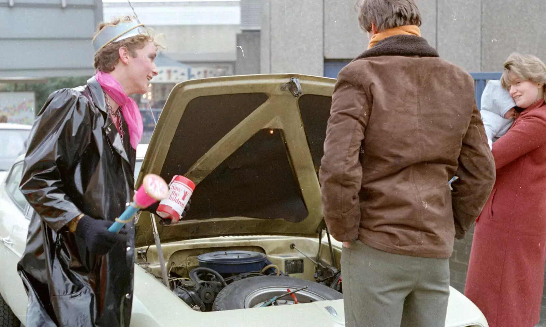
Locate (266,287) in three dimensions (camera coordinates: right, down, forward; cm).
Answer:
(-4, 65, 295)

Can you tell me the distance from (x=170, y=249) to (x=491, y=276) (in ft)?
6.61

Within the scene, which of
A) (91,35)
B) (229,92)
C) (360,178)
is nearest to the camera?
(360,178)

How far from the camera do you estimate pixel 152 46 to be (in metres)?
2.45

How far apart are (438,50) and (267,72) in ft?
10.9

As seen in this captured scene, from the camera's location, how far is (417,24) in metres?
2.16

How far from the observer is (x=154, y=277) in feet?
9.36

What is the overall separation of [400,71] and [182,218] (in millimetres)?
1840

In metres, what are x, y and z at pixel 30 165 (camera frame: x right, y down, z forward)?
(-0.88, 0.01, 2.04)

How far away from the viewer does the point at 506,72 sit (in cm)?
342

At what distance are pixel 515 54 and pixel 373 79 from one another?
1.90m

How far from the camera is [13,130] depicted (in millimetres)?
7160

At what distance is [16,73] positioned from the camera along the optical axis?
13.9 m

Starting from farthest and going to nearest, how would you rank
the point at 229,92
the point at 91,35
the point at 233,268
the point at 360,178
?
the point at 91,35
the point at 233,268
the point at 229,92
the point at 360,178

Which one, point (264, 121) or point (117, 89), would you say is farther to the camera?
point (264, 121)

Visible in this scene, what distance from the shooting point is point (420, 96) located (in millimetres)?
2031

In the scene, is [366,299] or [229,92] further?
[229,92]

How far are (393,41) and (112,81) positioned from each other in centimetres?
113

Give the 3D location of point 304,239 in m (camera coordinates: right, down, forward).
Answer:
(0.22, 0.53, 3.94)

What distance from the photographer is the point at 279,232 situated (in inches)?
145

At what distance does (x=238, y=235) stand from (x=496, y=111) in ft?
6.03

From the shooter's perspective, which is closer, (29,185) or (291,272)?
(29,185)

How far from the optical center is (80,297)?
7.11ft
